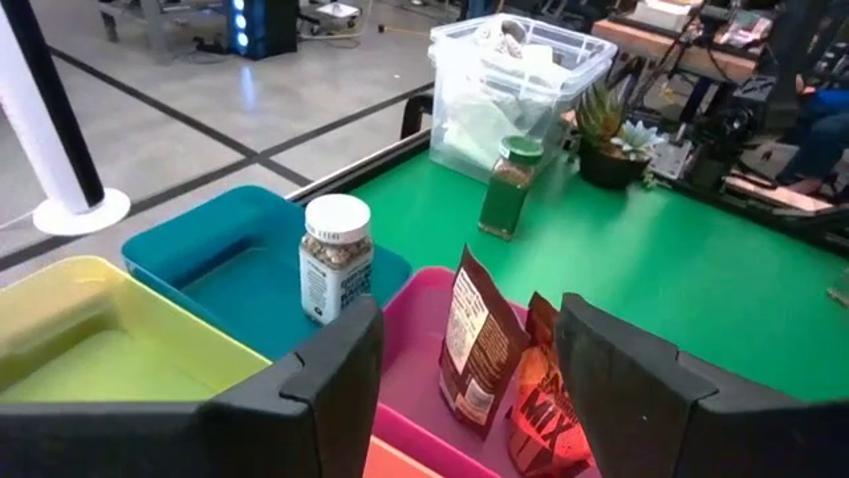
(1) Looking at this image, which object is closer to the gripper's fingertips: the white-capped jar at pixel (337, 250) or the reddish-brown packet at pixel (484, 340)?
Solution: the reddish-brown packet
(2) From where the camera sits, is the reddish-brown packet at pixel (484, 340) closer or farther than the dark green jar at pixel (520, 152)?
Solution: closer
(3) The dark green jar at pixel (520, 152) is fixed in place; which horizontal direction should the white-capped jar at pixel (337, 250) be shifted to reach it?
Solution: right
